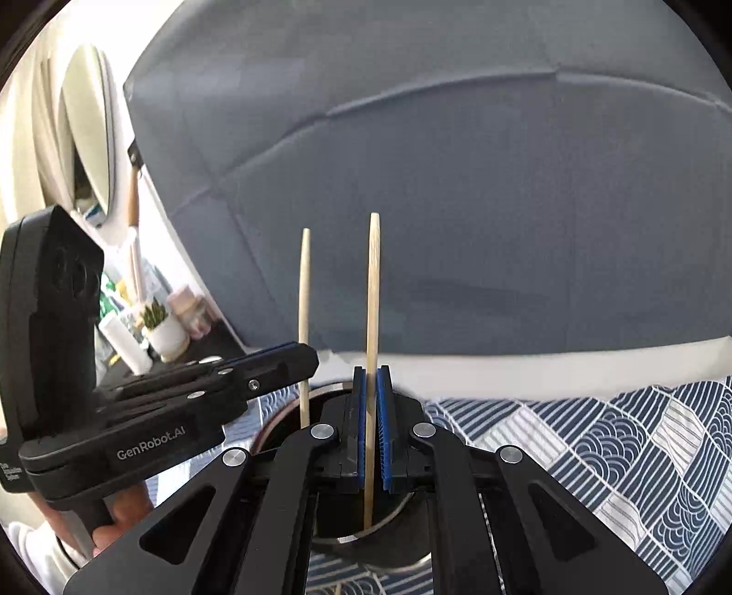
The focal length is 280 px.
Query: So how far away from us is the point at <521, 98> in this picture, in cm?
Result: 16.0 cm
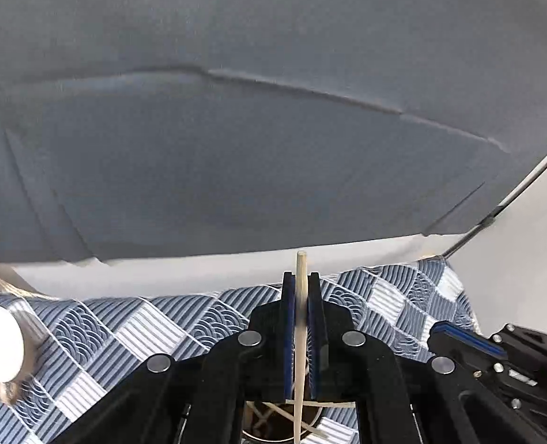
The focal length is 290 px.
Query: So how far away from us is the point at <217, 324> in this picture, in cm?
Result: 40.8 cm
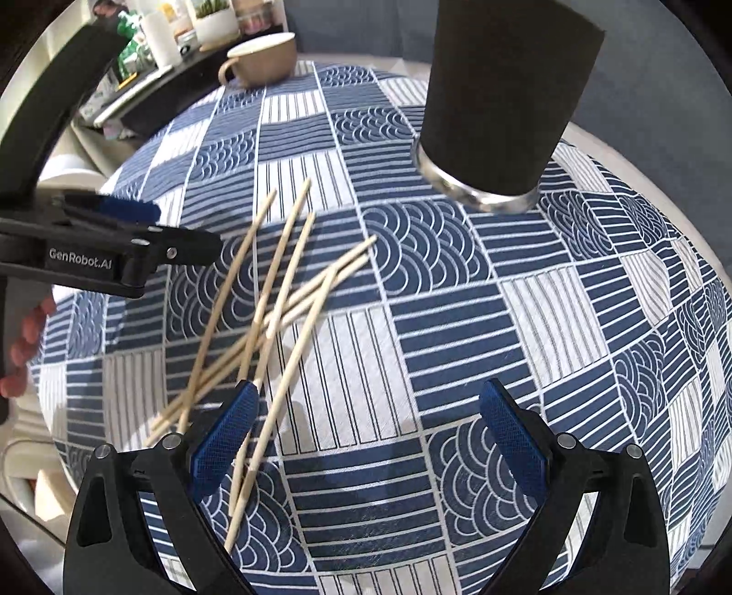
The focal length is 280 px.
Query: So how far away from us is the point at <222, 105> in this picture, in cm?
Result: 28.3 cm
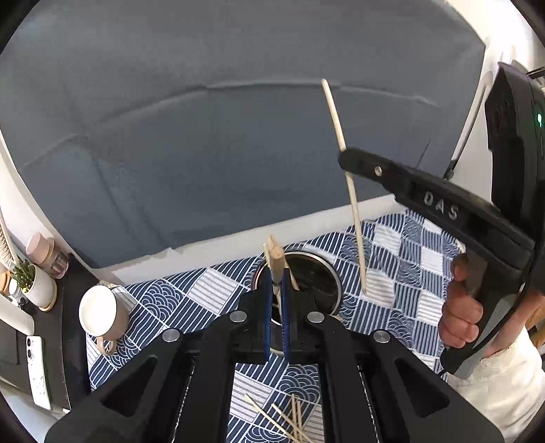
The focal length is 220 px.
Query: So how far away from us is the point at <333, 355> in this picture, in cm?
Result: 5.7 cm
